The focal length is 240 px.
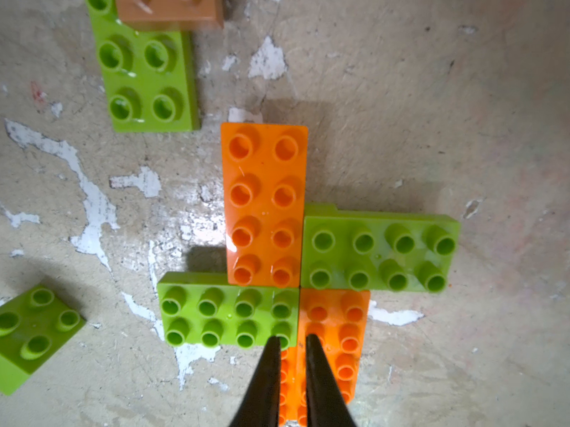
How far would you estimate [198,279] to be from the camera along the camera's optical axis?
112mm

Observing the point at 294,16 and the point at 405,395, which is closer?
the point at 294,16

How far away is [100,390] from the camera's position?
158mm

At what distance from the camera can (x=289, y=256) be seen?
0.101 meters

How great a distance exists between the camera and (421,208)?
11.4 cm

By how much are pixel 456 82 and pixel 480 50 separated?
0.51 inches

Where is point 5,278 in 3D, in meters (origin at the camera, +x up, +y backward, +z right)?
(-0.033, -0.133, -0.150)

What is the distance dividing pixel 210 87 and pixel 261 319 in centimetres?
9.7

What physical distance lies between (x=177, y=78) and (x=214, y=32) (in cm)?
2.3

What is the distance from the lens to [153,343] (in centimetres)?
14.5

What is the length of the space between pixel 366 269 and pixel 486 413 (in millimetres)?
152

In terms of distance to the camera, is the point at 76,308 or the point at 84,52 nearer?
the point at 84,52

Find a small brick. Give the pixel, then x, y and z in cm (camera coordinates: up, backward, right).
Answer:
(17, 332), at (-5.1, -11.4, -12.3)

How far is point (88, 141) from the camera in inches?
4.30

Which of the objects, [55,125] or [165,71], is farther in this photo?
[55,125]

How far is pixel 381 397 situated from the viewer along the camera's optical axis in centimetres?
15.3

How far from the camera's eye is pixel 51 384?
15.8 centimetres

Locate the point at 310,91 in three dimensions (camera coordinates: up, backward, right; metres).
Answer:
(0.047, -0.100, 0.011)
